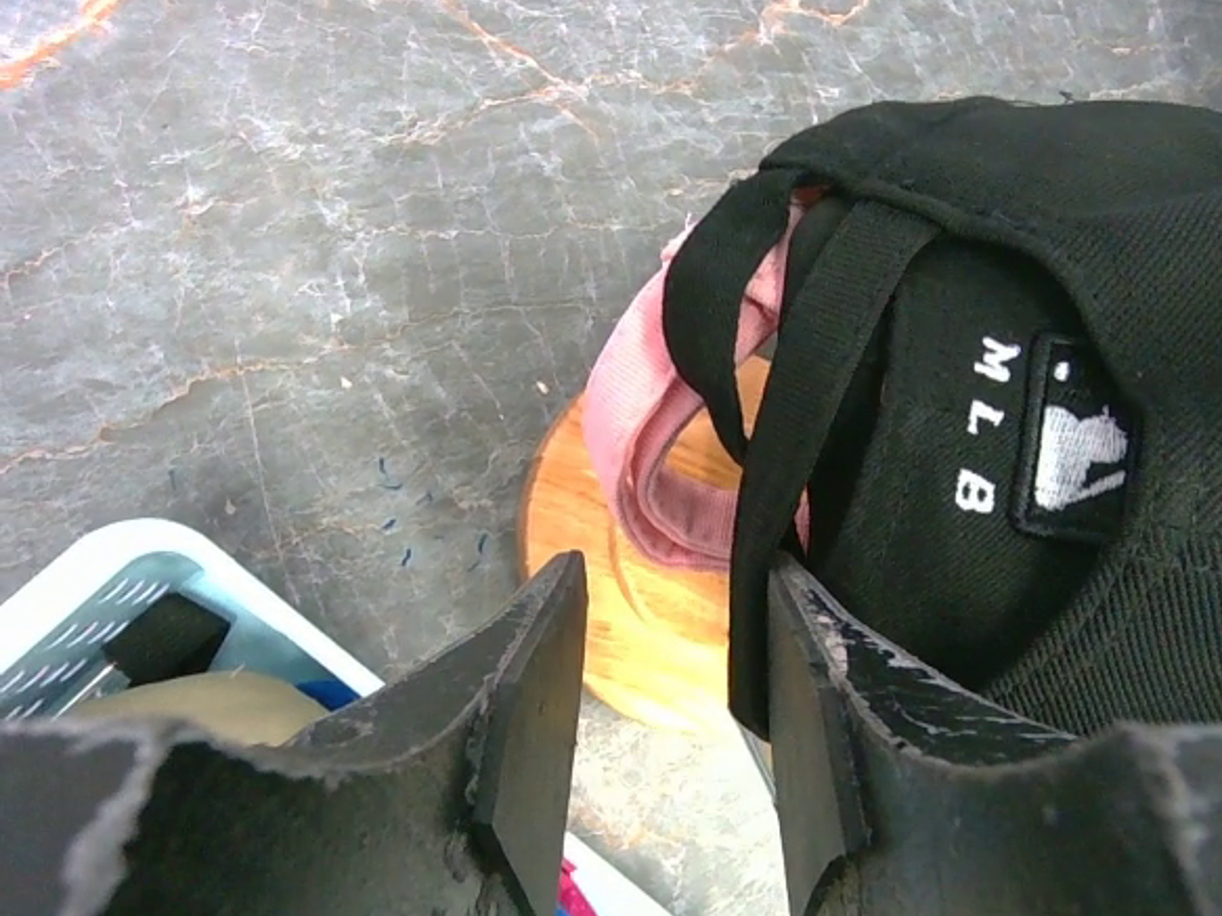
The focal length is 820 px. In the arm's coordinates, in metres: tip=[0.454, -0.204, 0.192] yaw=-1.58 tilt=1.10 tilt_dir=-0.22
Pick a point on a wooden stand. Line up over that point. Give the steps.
Wooden stand: at (655, 617)
Spot straight below the gripper: (497, 591)
Gap right in the picture ≈ 0.054 m
Gap up in the picture ≈ -0.010 m
Picture right, in the arm's axes = (cos(yaw), sin(yaw)) = (cos(-1.58), sin(-1.58)) = (-0.009, -1.000)
Picture up, in the arm's axes = (-sin(yaw), cos(yaw)) = (1.000, -0.009)
Move = gap right * picture right + gap up * picture up = 0.054 * (-0.009, -1.000) + (-0.010) * (1.000, -0.009) = (-0.010, -0.054) m
New position = tip + move = (0.454, -0.204) + (-0.010, -0.054) = (0.444, -0.258) m
Distance to move = sqrt((-0.010)^2 + (-0.054)^2) = 0.055 m
Lined up before the move (within 0.02 m)? 0.055 >= 0.02, so no
